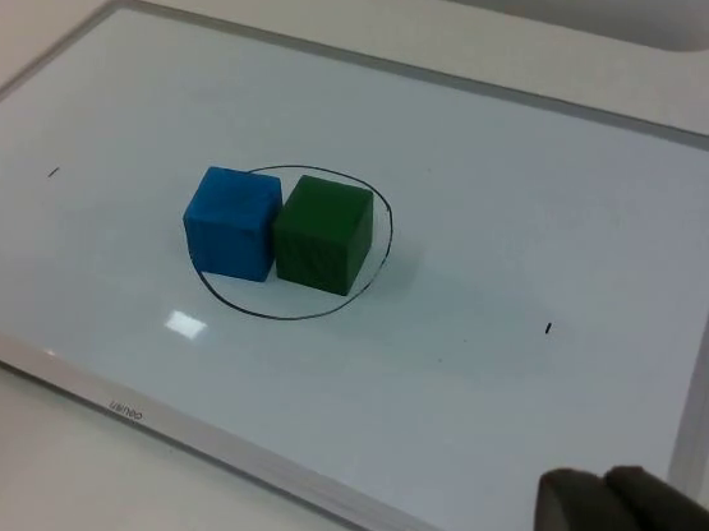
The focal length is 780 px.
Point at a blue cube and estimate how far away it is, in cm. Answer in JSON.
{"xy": [233, 208], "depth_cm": 48.5}
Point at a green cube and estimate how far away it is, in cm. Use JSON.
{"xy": [323, 226], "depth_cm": 47.0}
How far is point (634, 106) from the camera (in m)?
0.619
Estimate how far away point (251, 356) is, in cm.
47.4
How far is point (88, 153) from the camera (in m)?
0.612
